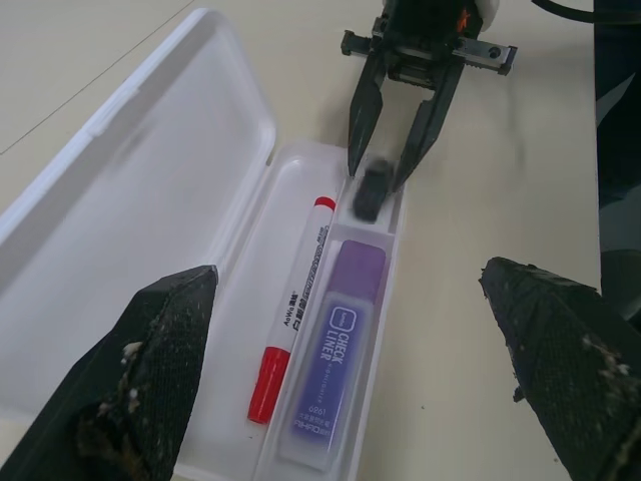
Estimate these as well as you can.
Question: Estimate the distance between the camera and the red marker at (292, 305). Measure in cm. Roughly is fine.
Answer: The red marker at (292, 305) sits about 19 cm away.

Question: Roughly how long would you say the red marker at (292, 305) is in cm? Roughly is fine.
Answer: 12 cm.

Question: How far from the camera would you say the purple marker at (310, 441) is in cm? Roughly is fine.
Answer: 17 cm.

